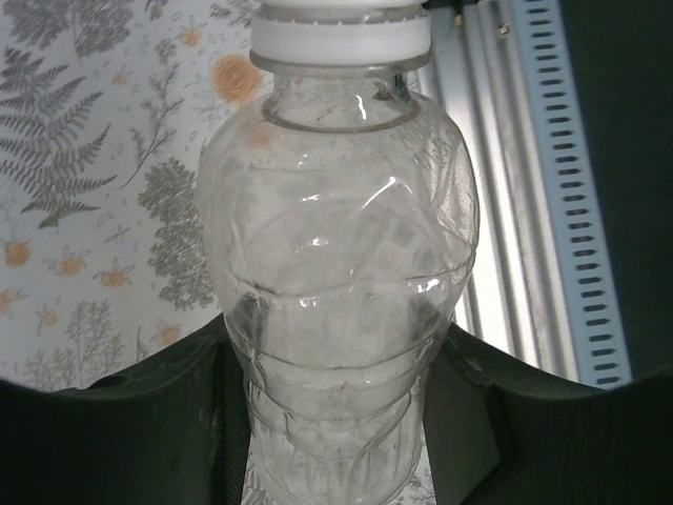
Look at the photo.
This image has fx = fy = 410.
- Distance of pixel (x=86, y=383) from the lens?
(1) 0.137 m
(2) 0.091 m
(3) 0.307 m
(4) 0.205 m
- 3
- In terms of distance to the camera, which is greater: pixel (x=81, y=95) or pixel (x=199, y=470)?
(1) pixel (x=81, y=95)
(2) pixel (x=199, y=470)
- 1
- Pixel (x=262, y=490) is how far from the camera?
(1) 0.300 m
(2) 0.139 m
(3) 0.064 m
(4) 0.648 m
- 1
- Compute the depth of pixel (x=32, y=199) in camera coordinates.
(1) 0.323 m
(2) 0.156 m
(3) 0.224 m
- 1
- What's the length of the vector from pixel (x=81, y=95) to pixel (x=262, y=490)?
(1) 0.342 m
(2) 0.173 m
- 1
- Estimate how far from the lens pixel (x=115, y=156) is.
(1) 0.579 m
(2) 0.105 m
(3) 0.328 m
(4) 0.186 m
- 3
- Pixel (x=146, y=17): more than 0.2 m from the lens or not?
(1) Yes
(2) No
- 1
